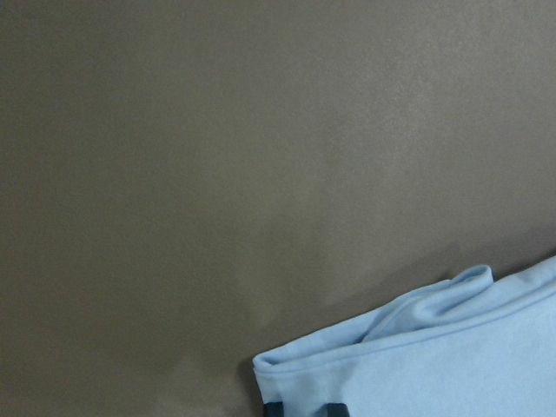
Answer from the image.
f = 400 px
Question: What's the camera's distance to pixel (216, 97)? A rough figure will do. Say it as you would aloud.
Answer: Sixteen centimetres

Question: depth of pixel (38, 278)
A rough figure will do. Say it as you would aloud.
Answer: Fourteen centimetres

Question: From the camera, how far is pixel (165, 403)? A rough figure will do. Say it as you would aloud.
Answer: Fifteen centimetres

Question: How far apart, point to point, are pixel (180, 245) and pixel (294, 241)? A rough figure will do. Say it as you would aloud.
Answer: Five centimetres

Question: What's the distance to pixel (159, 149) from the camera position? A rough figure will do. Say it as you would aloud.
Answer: Fifteen centimetres

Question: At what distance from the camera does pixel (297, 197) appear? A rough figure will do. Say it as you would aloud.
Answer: Seventeen centimetres

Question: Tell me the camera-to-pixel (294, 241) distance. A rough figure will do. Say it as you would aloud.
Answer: Seventeen centimetres

